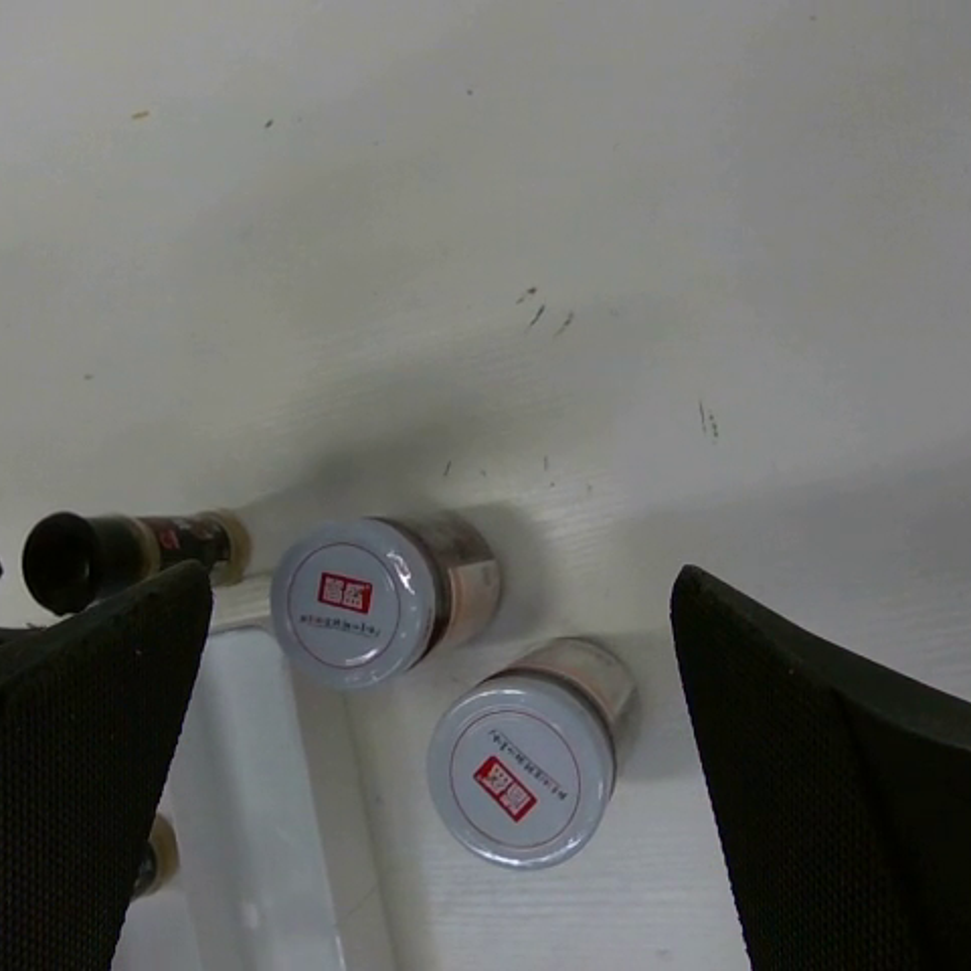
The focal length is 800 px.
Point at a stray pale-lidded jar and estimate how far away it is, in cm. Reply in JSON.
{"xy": [373, 595], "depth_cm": 27.7}
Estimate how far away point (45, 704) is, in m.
0.093
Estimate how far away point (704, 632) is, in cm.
12.6
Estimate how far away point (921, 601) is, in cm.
30.4
